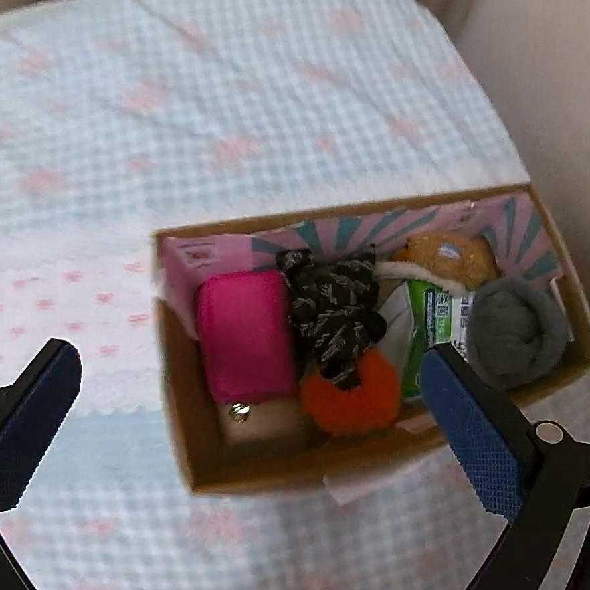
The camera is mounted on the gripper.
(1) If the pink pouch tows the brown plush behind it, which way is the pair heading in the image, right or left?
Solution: left
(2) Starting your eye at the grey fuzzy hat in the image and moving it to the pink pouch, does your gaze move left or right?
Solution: left
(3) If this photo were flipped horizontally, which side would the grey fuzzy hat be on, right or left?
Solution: left
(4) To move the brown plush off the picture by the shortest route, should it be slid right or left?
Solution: right
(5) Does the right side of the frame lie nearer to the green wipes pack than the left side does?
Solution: yes
